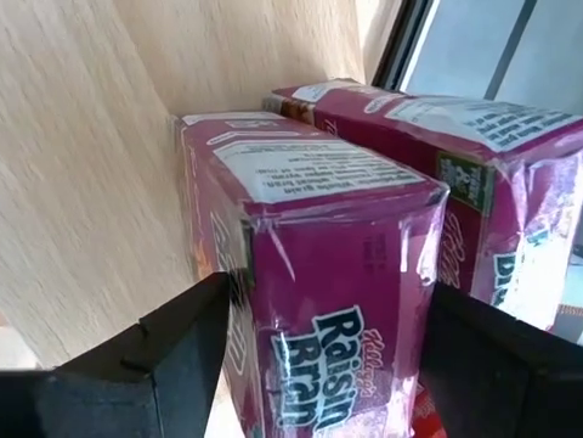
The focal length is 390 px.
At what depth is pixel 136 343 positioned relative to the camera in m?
0.065

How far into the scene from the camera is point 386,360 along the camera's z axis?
87 millimetres

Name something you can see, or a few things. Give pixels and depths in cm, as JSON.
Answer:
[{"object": "glossy magenta carton", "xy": [311, 248], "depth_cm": 7.3}]

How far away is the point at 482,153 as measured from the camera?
9.2 centimetres

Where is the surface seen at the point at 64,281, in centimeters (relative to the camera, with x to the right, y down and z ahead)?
(-9.7, 2.7, 16.6)

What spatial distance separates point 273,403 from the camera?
0.081 meters

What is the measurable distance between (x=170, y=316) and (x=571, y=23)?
93.36 inches

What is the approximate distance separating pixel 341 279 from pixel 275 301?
1.3 centimetres

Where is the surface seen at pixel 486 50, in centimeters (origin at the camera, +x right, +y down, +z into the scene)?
(79.9, -69.0, 162.3)

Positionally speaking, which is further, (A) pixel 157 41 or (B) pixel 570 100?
(B) pixel 570 100

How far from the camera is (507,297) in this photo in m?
0.103

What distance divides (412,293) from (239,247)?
37mm

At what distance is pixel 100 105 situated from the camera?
0.150 m

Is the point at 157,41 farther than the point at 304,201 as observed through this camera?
Yes

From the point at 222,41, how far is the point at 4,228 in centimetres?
11.4

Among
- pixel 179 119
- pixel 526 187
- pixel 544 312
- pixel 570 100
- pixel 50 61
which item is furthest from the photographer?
pixel 570 100

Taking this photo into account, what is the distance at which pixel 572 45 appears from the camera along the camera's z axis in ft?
6.191

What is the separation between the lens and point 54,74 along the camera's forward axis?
0.140m
